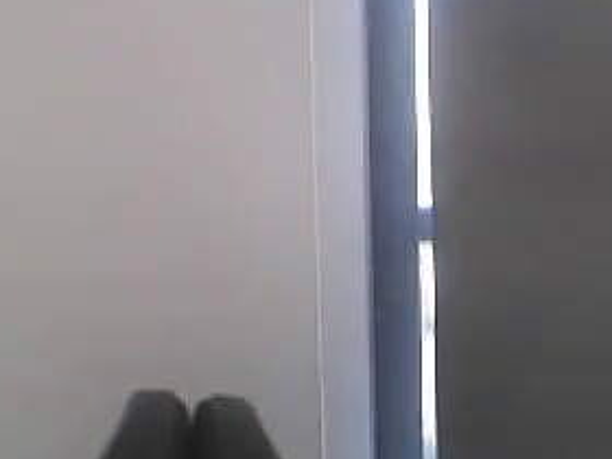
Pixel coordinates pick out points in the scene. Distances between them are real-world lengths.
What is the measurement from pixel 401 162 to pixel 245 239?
163 millimetres

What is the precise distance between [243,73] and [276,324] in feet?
0.809

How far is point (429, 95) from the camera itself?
99.8 centimetres

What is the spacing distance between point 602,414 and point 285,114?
0.414m

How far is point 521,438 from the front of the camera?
1065 millimetres

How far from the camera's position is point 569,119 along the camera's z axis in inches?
40.32

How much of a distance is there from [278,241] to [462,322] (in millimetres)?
189

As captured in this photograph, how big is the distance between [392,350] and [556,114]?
26.7 centimetres

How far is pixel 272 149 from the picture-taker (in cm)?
102.5

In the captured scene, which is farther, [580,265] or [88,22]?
[580,265]

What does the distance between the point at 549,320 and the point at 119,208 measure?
420mm

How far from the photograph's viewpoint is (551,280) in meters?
1.049

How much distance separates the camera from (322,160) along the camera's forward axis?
3.376 ft

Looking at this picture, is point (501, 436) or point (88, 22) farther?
point (501, 436)

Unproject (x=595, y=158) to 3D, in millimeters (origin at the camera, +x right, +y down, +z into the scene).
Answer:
(265, -67, 1034)

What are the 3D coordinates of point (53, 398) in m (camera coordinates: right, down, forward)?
(-0.241, 0.163, 1.020)

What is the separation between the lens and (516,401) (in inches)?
41.82

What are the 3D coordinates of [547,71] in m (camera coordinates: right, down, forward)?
(0.219, -0.145, 1.013)

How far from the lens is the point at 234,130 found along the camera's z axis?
1013 millimetres

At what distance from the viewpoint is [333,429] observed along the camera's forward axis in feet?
3.528
